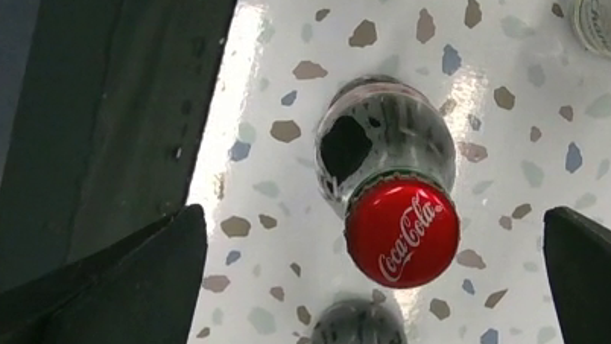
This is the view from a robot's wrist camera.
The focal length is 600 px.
To fit around the red cap @ 402,222, the fingers should spread 26 millimetres.
From where the picture was taken, the red cap @ 402,222 is about 139 millimetres away.
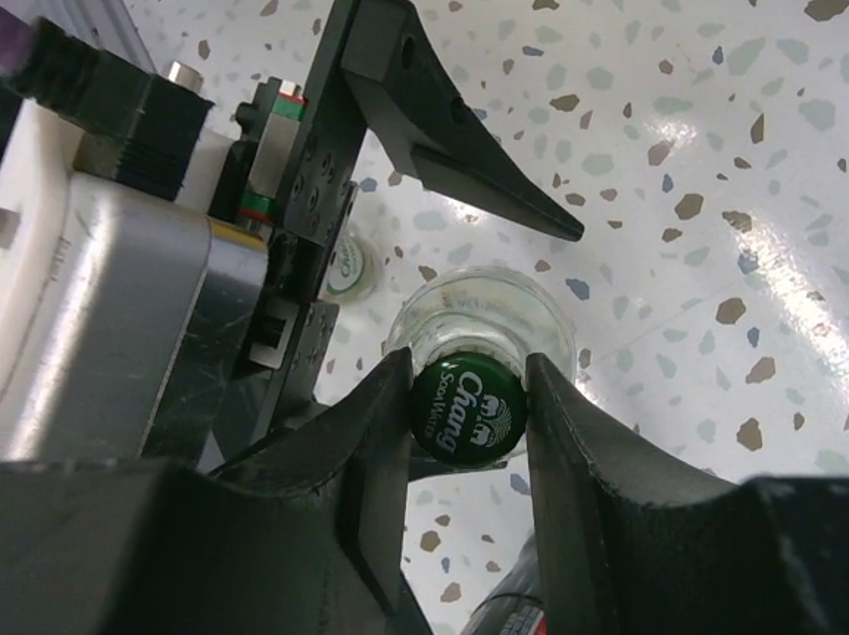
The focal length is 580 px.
To fit around the green cap @ 468,399, the fingers should spread 20 millimetres.
From where the picture was taken, the green cap @ 468,399 is about 127 millimetres away.
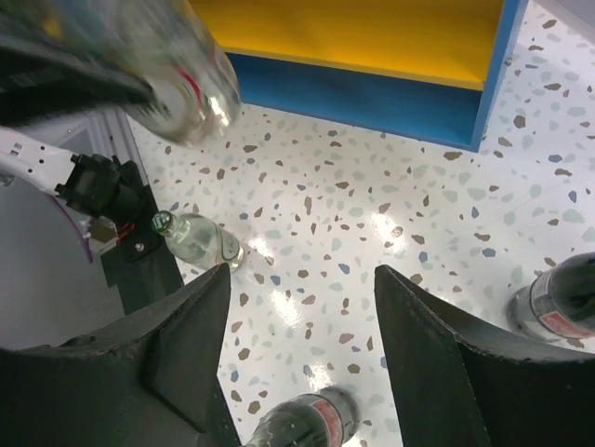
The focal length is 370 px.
To fit around the bottle @ 195,239, the fingers should spread 60 millimetres.
From where the picture was taken, the green cap @ 162,221 is about 421 millimetres away.
